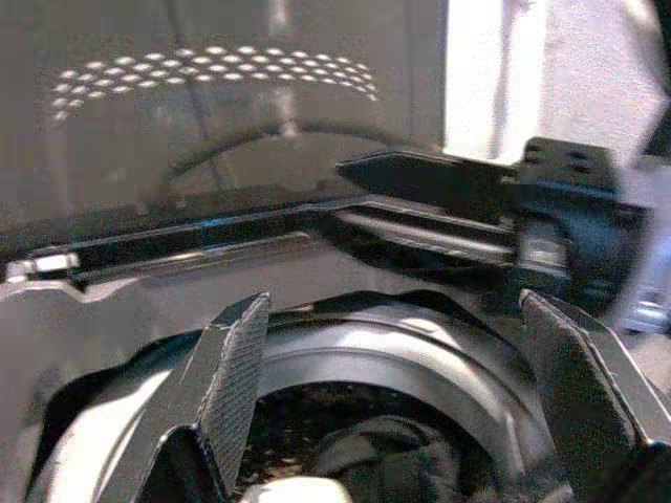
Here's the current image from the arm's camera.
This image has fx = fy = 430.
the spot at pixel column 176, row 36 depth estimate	32.8 centimeters
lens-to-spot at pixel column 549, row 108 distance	71.9 centimeters
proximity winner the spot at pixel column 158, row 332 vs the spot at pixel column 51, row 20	the spot at pixel column 51, row 20
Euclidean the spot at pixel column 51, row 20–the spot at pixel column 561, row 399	36.9 centimeters
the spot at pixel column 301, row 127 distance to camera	40.2 centimeters
